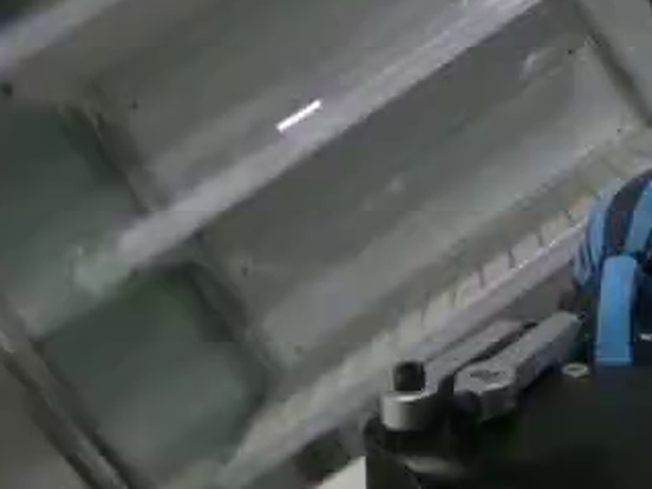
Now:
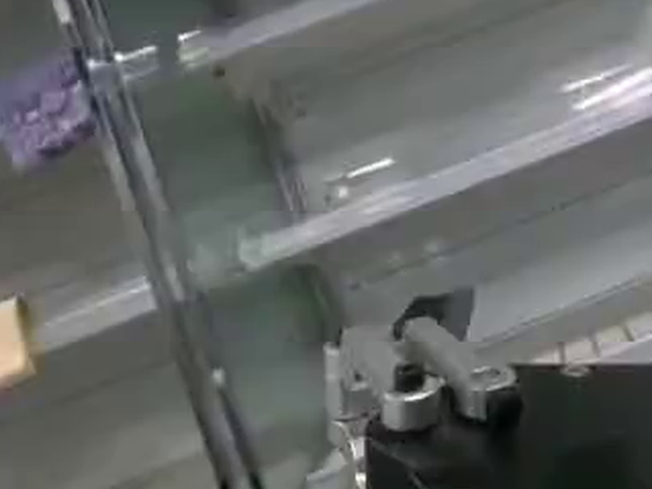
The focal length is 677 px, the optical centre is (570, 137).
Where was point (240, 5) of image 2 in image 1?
[31, 1]
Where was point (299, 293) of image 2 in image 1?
[186, 291]
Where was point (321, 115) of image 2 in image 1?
[159, 103]
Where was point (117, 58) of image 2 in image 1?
out of view
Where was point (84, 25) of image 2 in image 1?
out of view
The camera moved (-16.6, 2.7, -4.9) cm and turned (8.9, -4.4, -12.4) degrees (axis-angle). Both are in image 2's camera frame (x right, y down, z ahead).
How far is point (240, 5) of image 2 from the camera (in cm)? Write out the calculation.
In image 1: (31, 1)
Lens distortion: too large to triangulate
Depth ≈ 146.7 cm
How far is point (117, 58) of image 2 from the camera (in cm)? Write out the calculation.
In image 1: out of view, so can't triangulate
Depth ≈ 91.8 cm
